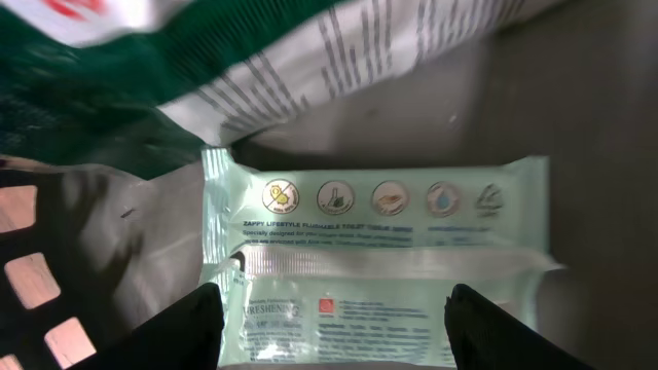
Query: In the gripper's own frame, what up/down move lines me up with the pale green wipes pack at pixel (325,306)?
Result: 2.5 centimeters down
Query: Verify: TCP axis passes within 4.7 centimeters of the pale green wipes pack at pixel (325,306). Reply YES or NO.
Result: YES
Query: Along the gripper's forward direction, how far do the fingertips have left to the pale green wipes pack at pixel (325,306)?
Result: 2.3 centimeters
